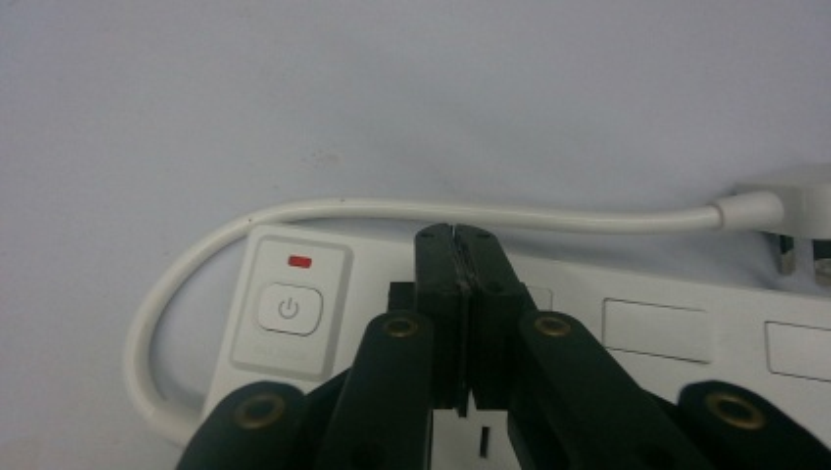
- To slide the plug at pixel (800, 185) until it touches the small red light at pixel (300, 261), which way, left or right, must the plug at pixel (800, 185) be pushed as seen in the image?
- Left.
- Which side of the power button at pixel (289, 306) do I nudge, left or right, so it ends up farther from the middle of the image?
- Right.
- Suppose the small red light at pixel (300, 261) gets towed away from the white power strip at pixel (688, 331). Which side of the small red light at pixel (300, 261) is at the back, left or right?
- Right.
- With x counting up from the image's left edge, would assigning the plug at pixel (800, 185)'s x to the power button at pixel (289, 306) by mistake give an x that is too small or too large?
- Too large.
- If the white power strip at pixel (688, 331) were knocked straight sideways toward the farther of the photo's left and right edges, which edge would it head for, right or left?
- Left.
